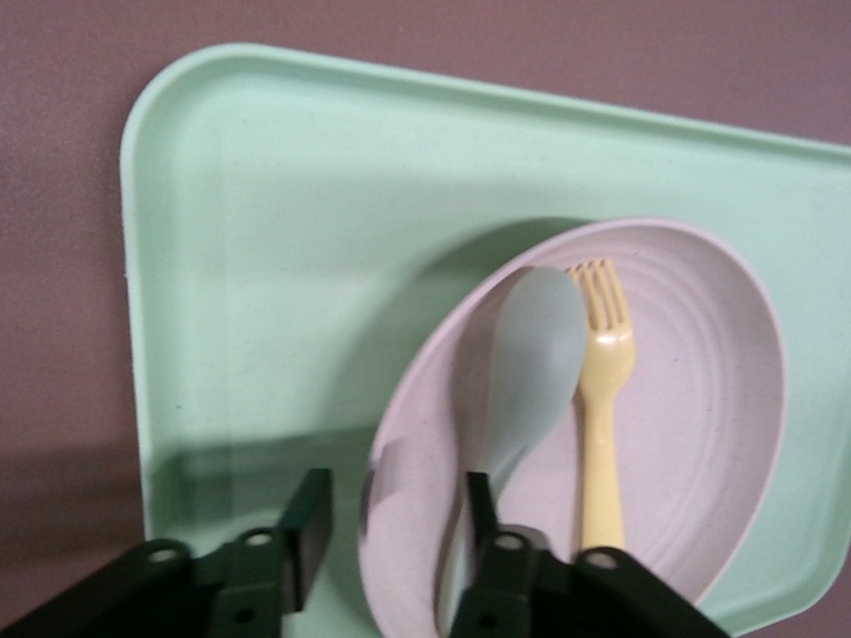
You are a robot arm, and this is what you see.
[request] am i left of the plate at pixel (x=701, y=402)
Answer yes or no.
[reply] Yes.
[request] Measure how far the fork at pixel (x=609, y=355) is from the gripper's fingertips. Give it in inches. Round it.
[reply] Estimated at 4 in.
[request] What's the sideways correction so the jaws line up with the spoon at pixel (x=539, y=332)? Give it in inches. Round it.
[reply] About 2 in right.
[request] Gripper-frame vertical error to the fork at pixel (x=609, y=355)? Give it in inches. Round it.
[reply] Move 2 in up.
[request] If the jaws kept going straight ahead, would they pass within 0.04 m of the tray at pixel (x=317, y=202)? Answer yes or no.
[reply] No.
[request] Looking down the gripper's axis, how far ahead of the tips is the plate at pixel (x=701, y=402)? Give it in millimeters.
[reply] I'd say 74 mm.
